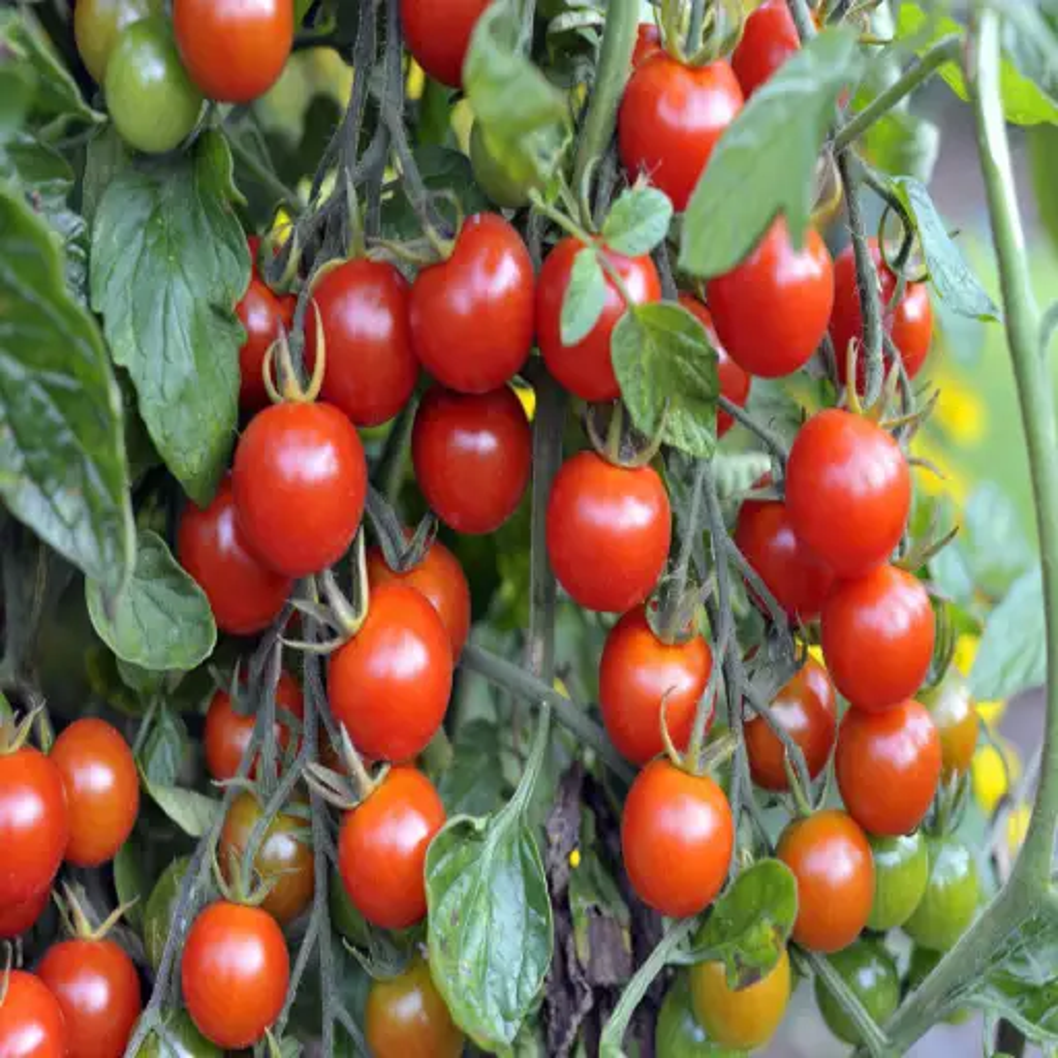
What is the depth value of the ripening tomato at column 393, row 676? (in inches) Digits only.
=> 17.8
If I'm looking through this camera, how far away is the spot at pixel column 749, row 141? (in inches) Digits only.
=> 14.8
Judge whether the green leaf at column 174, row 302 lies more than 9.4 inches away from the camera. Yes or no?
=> Yes
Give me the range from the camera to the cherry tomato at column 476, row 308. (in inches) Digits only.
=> 17.2
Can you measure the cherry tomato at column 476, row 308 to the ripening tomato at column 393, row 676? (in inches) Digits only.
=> 3.0
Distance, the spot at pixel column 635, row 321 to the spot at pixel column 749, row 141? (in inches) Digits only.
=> 2.3
